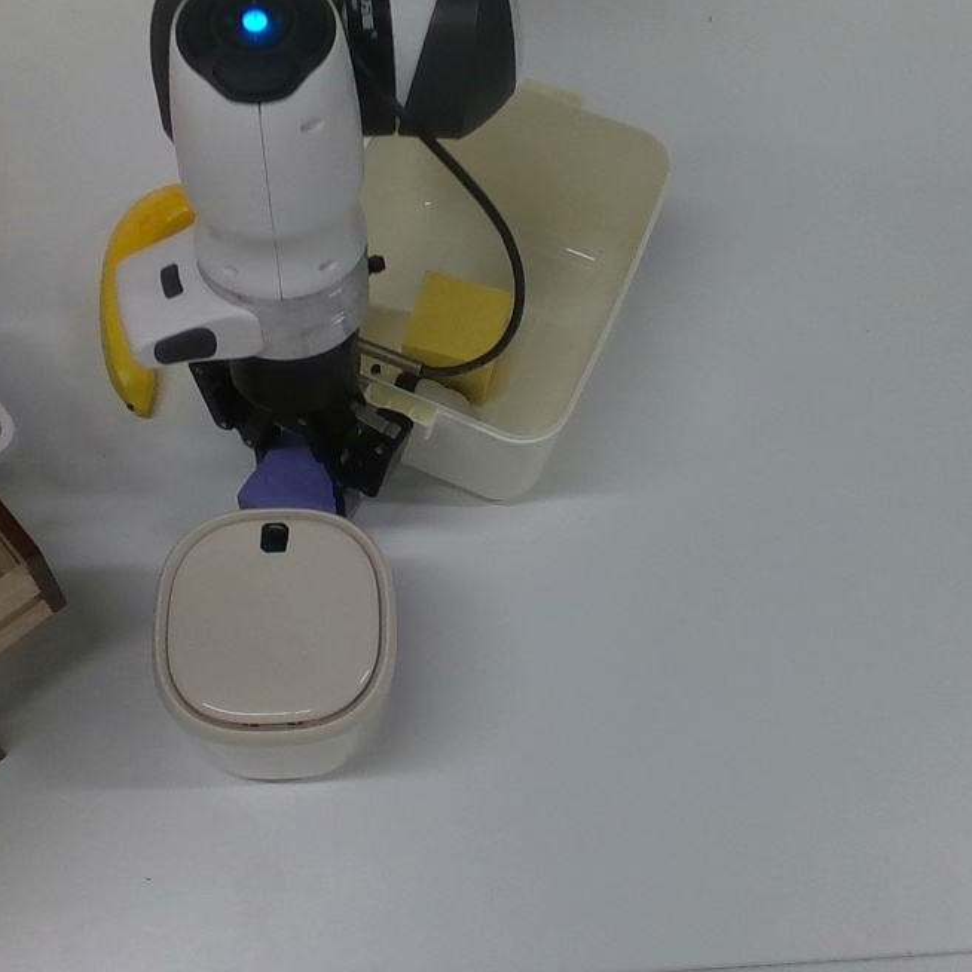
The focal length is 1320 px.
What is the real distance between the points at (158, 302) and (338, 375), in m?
0.11
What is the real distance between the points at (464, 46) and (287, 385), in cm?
19.7
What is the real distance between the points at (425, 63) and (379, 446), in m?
0.22
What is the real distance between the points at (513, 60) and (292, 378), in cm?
19.8
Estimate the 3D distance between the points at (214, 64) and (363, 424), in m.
0.25
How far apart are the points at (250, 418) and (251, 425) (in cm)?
0.8
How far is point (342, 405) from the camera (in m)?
0.74
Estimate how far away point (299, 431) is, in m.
0.76
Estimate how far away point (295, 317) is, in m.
0.65
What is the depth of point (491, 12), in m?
0.64
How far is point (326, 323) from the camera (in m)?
0.67
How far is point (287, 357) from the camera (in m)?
0.68
